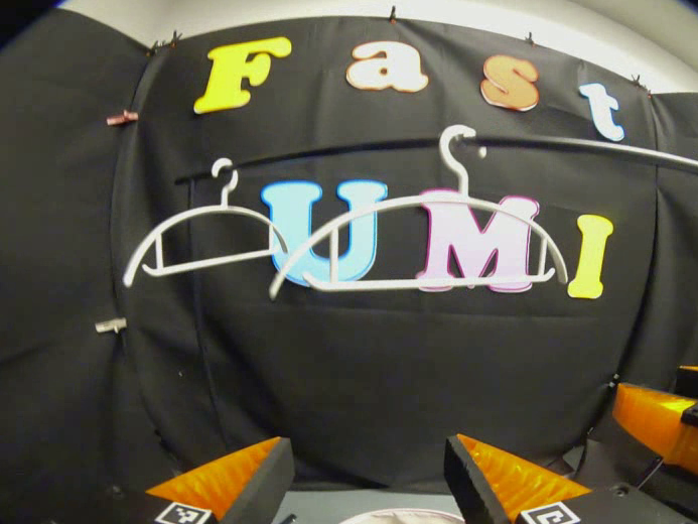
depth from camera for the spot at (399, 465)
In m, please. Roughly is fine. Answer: 0.89 meters
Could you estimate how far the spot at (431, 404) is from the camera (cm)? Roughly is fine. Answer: 84 centimeters
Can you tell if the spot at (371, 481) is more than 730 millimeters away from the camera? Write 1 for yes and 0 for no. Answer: 1
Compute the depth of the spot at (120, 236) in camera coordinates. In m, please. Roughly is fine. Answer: 0.80 meters
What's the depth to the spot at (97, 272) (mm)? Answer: 739 millimeters
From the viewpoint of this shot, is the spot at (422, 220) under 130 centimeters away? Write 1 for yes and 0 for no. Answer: 1
